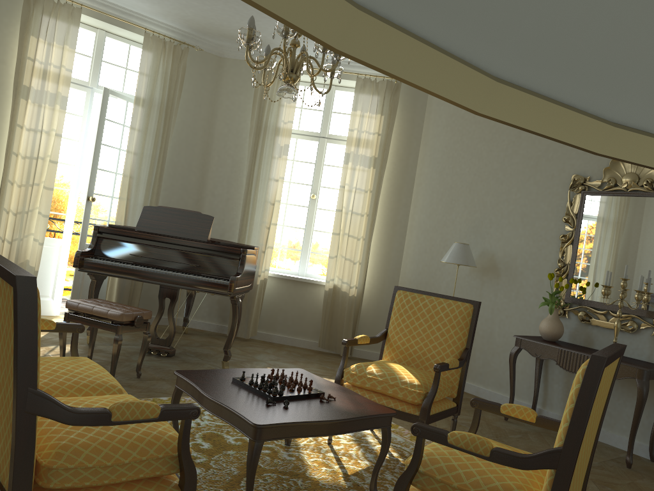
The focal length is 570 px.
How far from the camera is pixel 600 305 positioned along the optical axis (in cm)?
501

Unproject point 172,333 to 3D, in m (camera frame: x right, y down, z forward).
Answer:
(-1.50, 0.86, 5.52)

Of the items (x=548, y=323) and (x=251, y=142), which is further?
(x=251, y=142)

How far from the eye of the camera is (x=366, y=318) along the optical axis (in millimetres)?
7023

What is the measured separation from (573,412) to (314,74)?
2.18 meters

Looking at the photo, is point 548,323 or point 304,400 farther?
point 548,323

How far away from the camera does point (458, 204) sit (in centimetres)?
642

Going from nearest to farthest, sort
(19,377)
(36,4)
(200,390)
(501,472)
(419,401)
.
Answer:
1. (19,377)
2. (501,472)
3. (200,390)
4. (419,401)
5. (36,4)

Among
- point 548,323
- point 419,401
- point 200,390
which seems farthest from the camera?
point 548,323

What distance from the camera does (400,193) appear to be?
7.01m

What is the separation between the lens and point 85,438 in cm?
182

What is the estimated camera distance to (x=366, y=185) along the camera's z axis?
22.5ft

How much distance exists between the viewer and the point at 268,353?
643 centimetres

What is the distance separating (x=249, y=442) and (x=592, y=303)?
12.3 feet

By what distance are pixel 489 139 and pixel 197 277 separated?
137 inches

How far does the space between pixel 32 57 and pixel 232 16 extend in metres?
2.09

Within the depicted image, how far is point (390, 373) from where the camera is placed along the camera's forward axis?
3579 millimetres

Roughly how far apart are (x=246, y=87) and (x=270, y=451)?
5058 mm

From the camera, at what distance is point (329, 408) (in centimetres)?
285

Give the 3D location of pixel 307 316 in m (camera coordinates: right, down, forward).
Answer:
(-0.24, 0.89, 7.10)

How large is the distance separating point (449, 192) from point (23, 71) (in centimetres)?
473

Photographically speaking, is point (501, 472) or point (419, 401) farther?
point (419, 401)

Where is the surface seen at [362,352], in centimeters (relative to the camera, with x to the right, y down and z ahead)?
(44, 132, 700)
